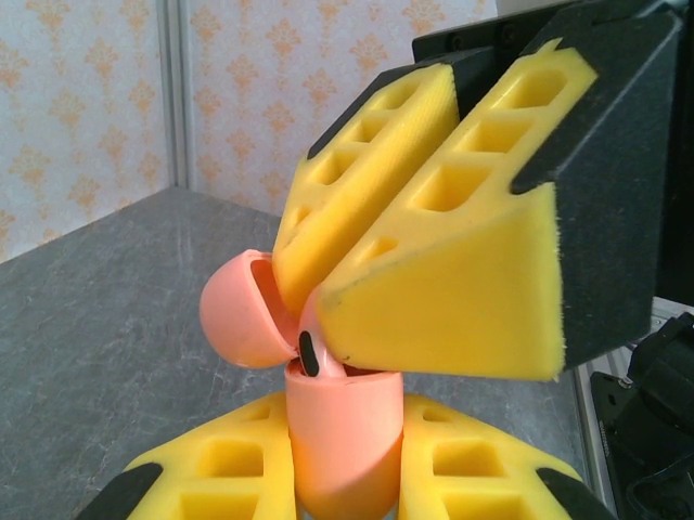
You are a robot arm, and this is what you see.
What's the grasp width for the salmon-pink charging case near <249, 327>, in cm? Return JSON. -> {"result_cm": 1.5}
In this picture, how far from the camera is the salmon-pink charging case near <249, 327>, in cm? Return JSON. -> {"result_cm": 6.7}
